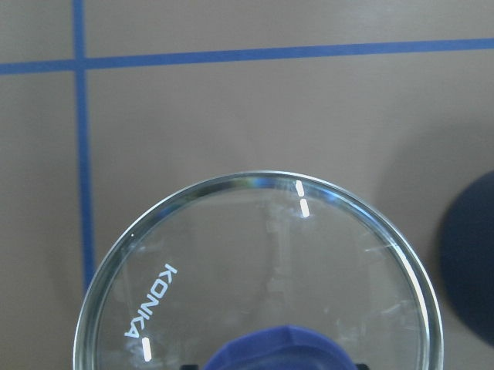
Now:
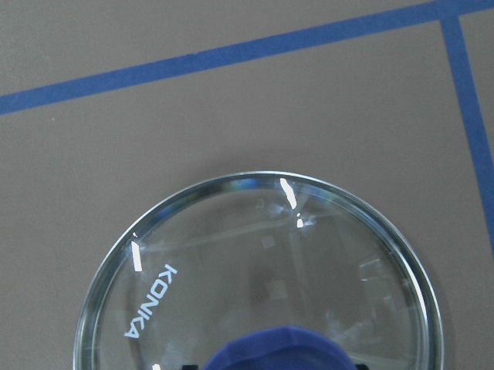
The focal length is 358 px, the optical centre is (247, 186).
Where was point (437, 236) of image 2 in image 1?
[49, 198]
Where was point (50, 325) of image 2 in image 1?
out of view
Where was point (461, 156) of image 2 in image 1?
[72, 152]
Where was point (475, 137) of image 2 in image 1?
[83, 142]
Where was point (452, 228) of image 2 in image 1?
[59, 195]
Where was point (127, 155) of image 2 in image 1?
out of view
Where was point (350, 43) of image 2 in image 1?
[20, 77]
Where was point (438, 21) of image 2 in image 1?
[74, 71]
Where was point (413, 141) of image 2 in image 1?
[45, 139]
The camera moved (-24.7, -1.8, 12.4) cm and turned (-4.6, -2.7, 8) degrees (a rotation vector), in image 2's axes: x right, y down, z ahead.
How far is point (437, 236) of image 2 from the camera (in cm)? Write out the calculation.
In image 1: (49, 198)
Lens distortion: small
Without the rotation = (49, 198) rotated by (4.6, 2.7, -8) degrees = (72, 195)
Shift in x = 72 − 437 = -365 px
Pixels from centre = 72 − 247 = -175 px
Depth = (focal length × move right − pixels from centre × move ahead) / shift = (358 × (-24.7) − (-175) × 12.4) / (-365) = (-8842.6 − (-2170)) / (-365) = -6672.6 / (-365) = 18.3 cm
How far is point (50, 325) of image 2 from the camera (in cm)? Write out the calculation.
In image 1: out of view, so can't triangulate
Depth ≈ 18.9 cm
